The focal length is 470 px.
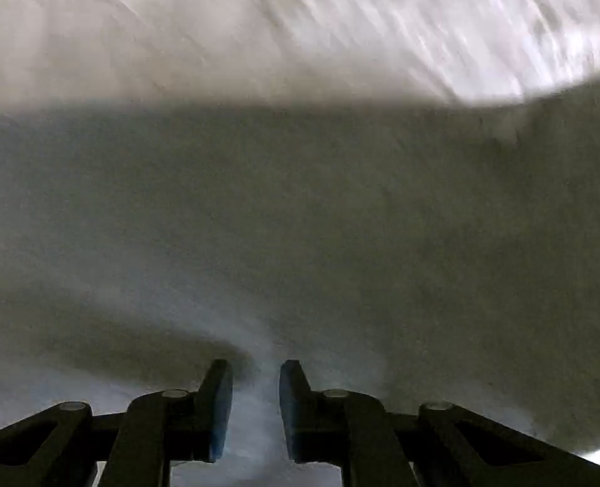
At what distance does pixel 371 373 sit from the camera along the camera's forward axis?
176 millimetres

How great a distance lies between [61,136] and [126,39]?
0.059 metres

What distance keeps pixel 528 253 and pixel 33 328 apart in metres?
0.219

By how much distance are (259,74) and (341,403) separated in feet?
0.517

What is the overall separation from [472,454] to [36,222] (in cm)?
17.6

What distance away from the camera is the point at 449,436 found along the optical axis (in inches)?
3.16

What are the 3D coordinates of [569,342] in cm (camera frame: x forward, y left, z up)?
(19.6, -13.1, -4.6)

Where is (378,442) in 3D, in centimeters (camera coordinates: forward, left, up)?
(8.0, -1.5, -3.6)

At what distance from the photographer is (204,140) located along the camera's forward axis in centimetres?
19.2

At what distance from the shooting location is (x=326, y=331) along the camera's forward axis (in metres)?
0.178

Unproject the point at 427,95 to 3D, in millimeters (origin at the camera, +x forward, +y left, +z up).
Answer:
(217, -64, 73)

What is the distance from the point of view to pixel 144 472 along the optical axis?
0.218ft

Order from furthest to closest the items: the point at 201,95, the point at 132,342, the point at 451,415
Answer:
the point at 201,95 > the point at 132,342 > the point at 451,415

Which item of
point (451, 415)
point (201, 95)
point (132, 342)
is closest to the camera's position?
point (451, 415)

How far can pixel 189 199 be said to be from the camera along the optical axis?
7.22 inches

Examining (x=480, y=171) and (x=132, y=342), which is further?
(x=480, y=171)

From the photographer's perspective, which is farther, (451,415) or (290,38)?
(290,38)

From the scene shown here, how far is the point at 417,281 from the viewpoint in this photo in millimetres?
190

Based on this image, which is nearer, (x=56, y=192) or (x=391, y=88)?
(x=56, y=192)

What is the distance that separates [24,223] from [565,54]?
319 mm

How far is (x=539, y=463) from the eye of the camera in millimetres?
67

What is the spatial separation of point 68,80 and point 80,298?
10.4cm

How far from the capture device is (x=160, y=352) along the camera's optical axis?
0.166 metres
